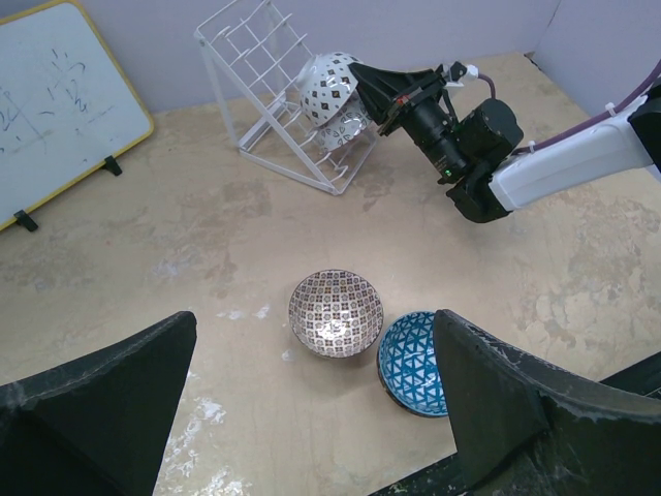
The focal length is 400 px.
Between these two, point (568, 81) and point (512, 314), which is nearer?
point (512, 314)

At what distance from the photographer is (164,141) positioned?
70.1cm

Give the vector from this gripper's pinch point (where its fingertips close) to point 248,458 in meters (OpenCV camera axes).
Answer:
(-0.090, 0.206, 0.298)

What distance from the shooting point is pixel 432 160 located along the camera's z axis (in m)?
0.56

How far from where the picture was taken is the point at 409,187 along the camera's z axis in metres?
0.69

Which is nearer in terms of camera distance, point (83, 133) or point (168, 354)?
point (168, 354)

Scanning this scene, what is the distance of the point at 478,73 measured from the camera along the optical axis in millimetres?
591

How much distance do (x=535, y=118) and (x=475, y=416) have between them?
0.88 metres

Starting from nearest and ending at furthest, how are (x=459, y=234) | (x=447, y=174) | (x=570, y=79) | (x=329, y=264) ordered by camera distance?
(x=447, y=174)
(x=329, y=264)
(x=459, y=234)
(x=570, y=79)

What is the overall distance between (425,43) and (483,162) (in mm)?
478

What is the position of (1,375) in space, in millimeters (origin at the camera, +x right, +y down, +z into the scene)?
(-395, 147, 470)

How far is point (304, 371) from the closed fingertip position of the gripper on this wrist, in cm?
37.9

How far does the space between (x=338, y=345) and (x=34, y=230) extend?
473mm

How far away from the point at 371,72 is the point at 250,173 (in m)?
0.26

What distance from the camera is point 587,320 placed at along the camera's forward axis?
1.895 ft

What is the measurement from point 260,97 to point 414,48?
351 mm

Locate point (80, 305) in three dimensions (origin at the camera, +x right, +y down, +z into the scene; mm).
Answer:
(-338, 71, 525)

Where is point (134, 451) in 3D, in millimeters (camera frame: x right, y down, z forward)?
(-52, 51, 102)

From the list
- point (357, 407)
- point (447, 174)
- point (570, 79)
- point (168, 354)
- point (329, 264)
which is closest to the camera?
point (168, 354)

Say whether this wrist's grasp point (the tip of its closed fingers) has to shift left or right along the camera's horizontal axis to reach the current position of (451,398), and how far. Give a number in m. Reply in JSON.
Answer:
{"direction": "right", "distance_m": 0.045}

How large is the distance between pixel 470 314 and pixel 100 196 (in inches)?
23.16

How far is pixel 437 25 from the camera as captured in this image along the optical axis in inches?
32.69

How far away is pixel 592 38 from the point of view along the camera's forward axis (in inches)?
33.40

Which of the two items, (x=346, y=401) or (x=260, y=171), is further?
(x=260, y=171)

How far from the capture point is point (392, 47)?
83.4 centimetres

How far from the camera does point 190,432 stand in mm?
455

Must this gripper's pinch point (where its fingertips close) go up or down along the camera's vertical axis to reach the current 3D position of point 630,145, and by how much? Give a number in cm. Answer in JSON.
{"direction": "up", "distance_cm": 12.8}
